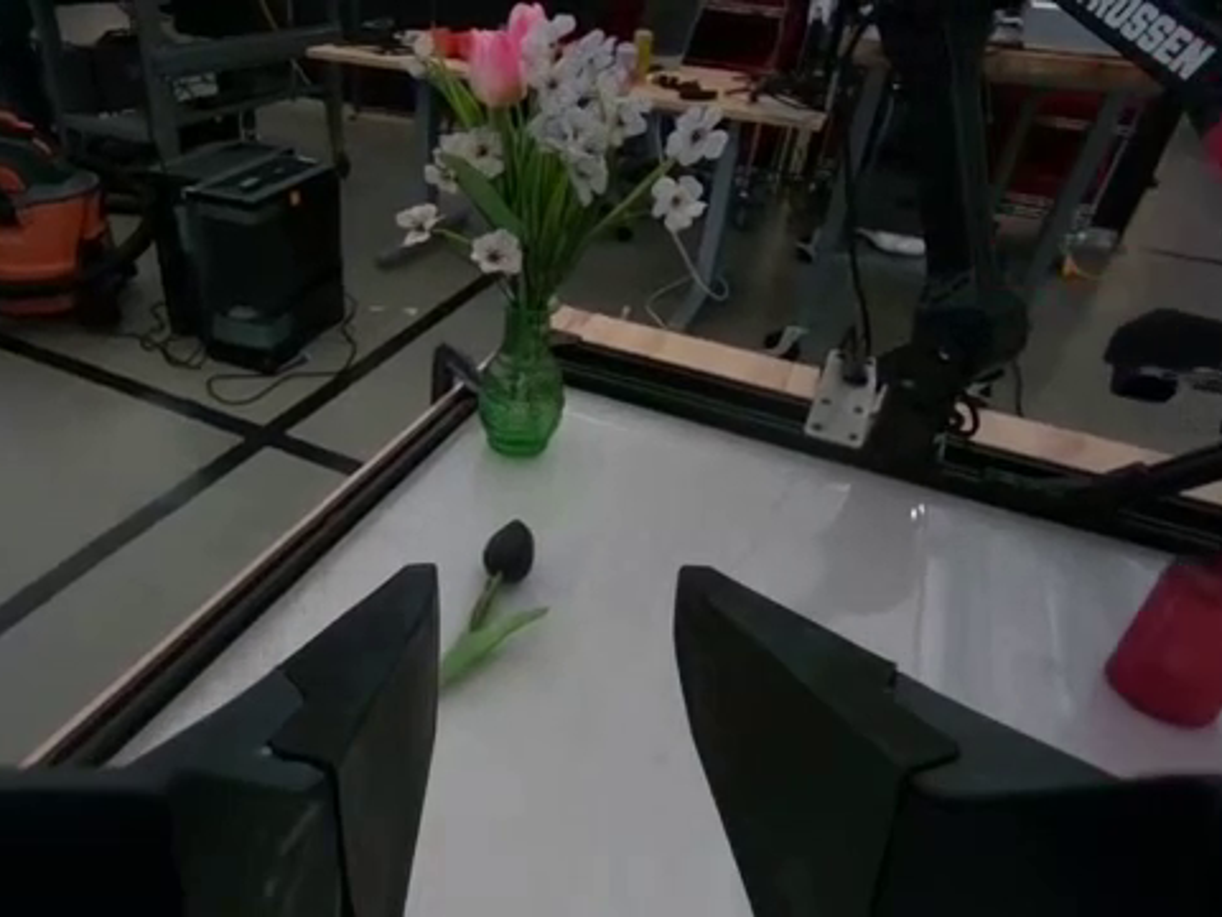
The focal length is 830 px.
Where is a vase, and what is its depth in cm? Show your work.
Position in the image: (523, 385)
Endpoints: (482, 376), (561, 376)
Apparent size = 561 − 482 = 79 px
Actual size ≈ 6.6 cm
Distance from the camera = focal length × actual size ÷ apparent size = 830 × 6.6 ÷ 79 = 69.3 cm
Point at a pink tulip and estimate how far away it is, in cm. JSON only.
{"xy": [495, 49], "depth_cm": 50.5}
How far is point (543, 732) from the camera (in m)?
0.48
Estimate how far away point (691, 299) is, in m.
3.14
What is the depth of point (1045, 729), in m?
0.50
